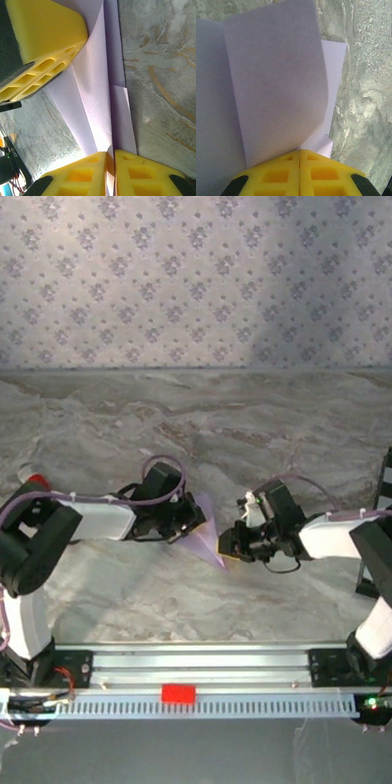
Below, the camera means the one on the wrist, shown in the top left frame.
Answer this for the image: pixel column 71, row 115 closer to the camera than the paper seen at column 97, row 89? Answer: No.
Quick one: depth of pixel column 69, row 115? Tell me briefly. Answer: 0.134 m, roughly.
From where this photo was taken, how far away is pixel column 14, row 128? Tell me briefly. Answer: Maybe 0.361 m.
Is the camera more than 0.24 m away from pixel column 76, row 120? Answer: No.
